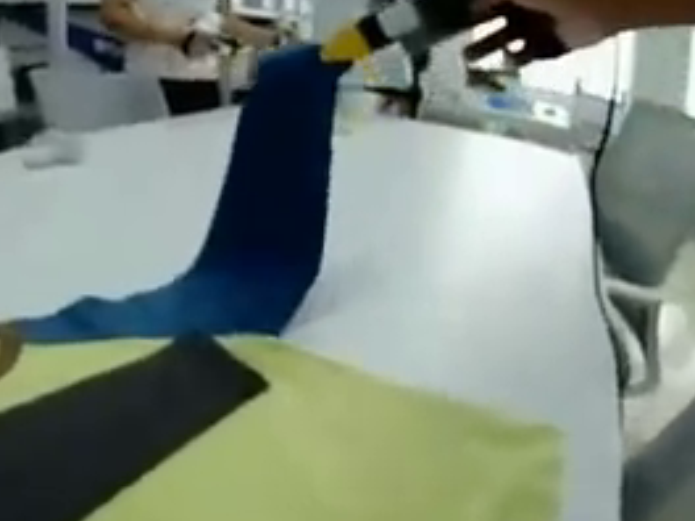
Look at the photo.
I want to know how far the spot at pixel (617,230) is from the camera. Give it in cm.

Around 105.4 centimetres

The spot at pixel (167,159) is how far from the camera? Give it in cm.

Around 104.9 centimetres

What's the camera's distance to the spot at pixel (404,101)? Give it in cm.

Around 224.7 centimetres

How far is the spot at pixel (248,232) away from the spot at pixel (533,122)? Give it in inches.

Around 130.3 inches

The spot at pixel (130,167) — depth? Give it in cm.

Around 95.8 centimetres

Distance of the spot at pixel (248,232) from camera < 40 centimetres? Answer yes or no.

No

